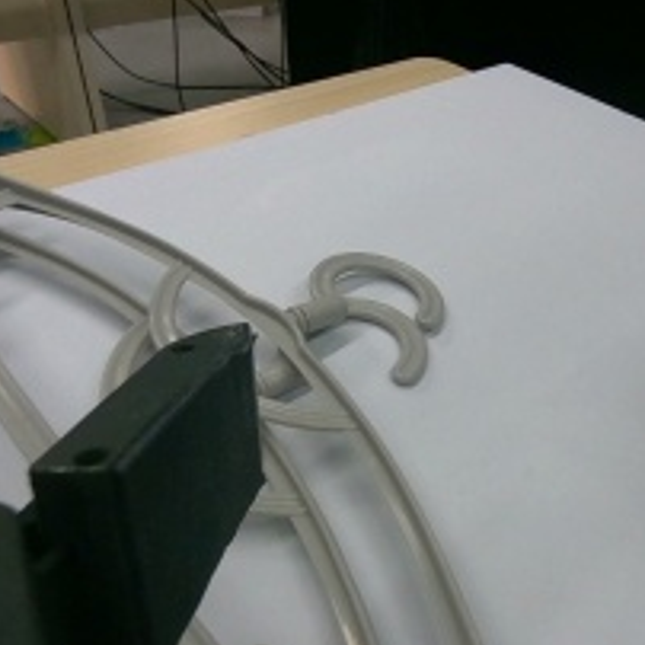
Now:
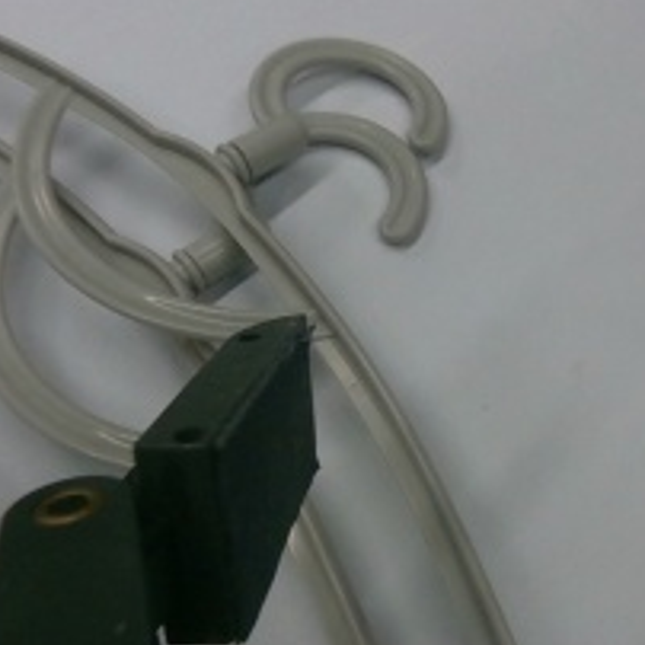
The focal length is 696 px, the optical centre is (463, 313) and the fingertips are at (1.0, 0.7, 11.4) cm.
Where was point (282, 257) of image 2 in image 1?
[329, 378]
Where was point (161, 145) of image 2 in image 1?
[248, 304]
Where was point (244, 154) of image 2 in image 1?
[305, 314]
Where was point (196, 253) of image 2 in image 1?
[265, 374]
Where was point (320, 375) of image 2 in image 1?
[348, 459]
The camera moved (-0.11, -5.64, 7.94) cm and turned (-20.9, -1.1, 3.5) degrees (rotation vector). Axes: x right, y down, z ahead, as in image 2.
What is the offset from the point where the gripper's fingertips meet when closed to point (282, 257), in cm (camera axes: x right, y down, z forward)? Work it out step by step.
Same point in image 1: (329, 378)
Lens distortion: small
Corrected for the turn = (329, 378) rotated by (20.9, 1.1, -3.5) degrees = (335, 128)
Shift in y = 128 − 257 = -129 px
Pixels from centre = 128 − 313 = -185 px
Depth = (focal length × move down − pixels from centre × move ahead) / shift = (696 × (-5.64) − (-185) × 7.94) / (-129) = (-3925.44 − (-1468.9)) / (-129) = -2456.54 / (-129) = 19.0 cm
Right of the camera = (x − centre x) × depth / focal length = (282 − 463) × 19.0 / 696 = -4.9 cm
Down from the camera = (y − centre y) × depth / focal length = (257 − 313) × 19.0 / 696 = -1.5 cm
From the fingertips = (right, down, depth) − fingertips = (-4.9, -1.5, 19.0) − (1.0, 0.7, 11.4) = (-5.9, -2.2, 7.6) cm
Would closing now pinch that exact spot? no
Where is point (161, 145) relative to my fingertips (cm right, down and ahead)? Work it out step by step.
Same point in image 1: (248, 304)
Lens distortion: small
Corrected for the turn = (248, 304) rotated by (20.9, 1.1, -3.5) degrees = (240, 52)
Shift in y = 52 − 145 = -93 px
Pixels from centre = 52 − 313 = -261 px
Depth = (focal length × move down − pixels from centre × move ahead) / shift = (696 × (-5.64) − (-261) × 7.94) / (-93) = (-3925.44 − (-2072.34)) / (-93) = -1853.1 / (-93) = 19.9 cm
Right of the camera = (x − centre x) × depth / focal length = (161 − 463) × 19.9 / 696 = -8.6 cm
Down from the camera = (y − centre y) × depth / focal length = (145 − 313) × 19.9 / 696 = -4.8 cm
From the fingertips = (right, down, depth) − fingertips = (-8.6, -4.8, 19.9) − (1.0, 0.7, 11.4) = (-9.6, -5.5, 8.5) cm
Would closing now pinch that exact spot? no
